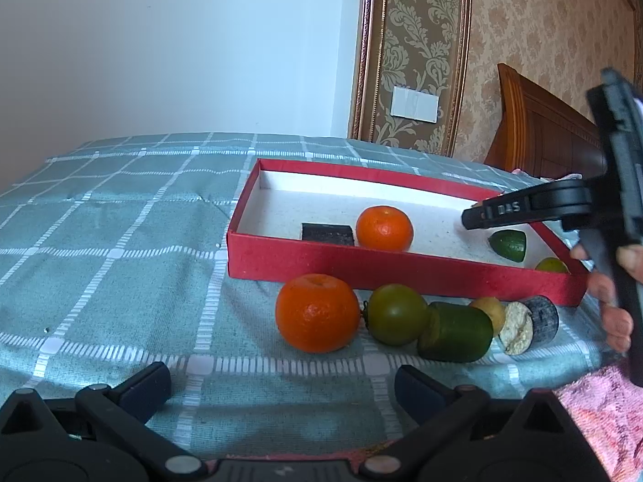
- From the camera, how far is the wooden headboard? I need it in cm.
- 99.0 centimeters.
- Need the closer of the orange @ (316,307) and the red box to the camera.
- The orange.
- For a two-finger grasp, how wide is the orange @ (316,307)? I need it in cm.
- 4.3 centimeters.
